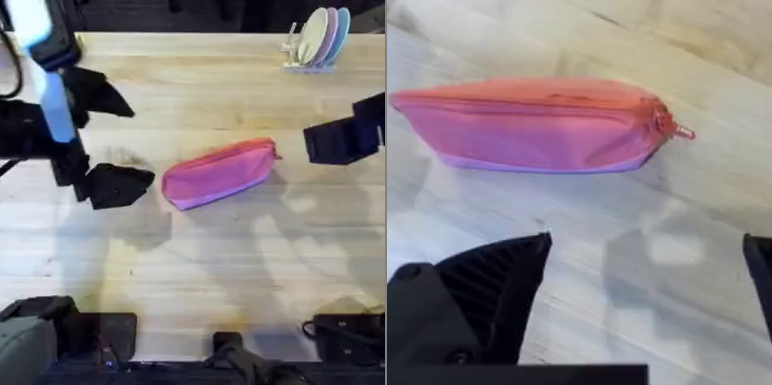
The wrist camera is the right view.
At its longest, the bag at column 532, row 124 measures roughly 23.6 cm.
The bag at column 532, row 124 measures 8.3 cm across.
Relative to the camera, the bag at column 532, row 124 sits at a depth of 34.4 cm.
